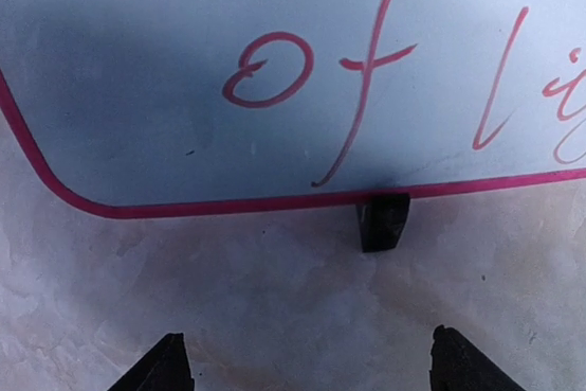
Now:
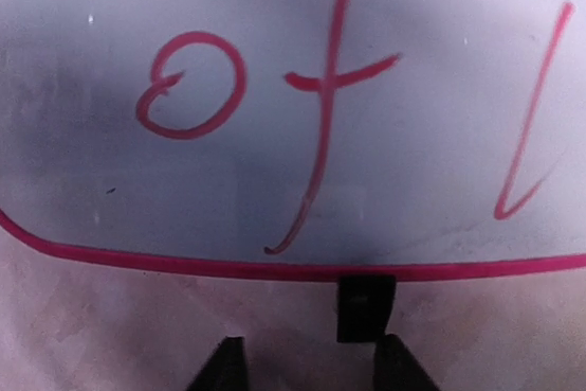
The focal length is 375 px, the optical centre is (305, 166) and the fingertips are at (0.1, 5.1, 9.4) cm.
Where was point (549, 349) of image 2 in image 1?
[513, 237]
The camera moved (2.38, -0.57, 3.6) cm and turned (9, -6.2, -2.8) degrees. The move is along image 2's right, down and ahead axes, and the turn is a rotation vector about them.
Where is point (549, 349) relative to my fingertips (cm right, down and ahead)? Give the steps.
In image 1: (513, 237)
Lens distortion: too large to triangulate
Estimated depth ~ 9.3 cm
Right of the camera ~ 7.9 cm
Down from the camera ~ 5.9 cm
From the fingertips = (right, down, depth) - fingertips = (7.9, 5.9, 9.3) - (0.1, 5.1, 9.4) = (7.8, 0.8, -0.1) cm
Would the fingertips close on that exact spot? no
